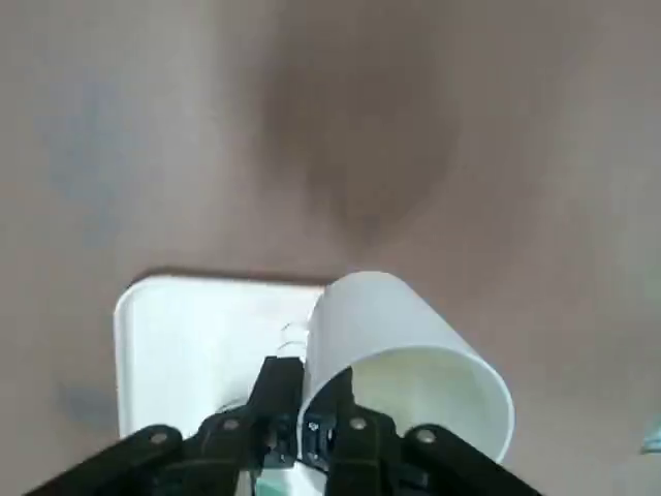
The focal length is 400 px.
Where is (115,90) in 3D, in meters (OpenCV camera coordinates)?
(-0.127, -0.094, 0.230)

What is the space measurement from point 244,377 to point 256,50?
250 mm

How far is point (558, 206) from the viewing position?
0.315m

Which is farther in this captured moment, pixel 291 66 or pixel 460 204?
pixel 460 204

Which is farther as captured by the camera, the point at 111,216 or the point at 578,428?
the point at 578,428

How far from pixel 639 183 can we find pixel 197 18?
1.133 feet

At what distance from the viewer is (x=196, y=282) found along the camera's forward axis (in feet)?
0.946

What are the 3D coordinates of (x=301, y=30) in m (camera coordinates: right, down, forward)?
(-0.019, -0.130, 0.232)

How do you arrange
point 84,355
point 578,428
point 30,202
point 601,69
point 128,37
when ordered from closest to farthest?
point 128,37 → point 30,202 → point 601,69 → point 84,355 → point 578,428

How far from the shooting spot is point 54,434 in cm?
33.4

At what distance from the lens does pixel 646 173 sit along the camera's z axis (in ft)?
1.034

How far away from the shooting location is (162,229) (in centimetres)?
27.2

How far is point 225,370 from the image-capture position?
0.331 meters

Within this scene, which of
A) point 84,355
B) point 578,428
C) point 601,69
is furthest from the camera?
point 578,428

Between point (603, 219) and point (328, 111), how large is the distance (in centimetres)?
24.7

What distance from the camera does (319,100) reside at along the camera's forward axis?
25.2cm

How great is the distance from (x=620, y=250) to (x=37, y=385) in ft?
1.624

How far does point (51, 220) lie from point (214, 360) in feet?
0.506

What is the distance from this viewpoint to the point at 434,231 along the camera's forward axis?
0.307 metres

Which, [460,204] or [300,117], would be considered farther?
[460,204]

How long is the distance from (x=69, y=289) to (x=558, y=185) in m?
0.369

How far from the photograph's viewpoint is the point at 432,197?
0.294 m

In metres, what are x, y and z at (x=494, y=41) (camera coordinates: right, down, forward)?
(0.102, -0.134, 0.253)
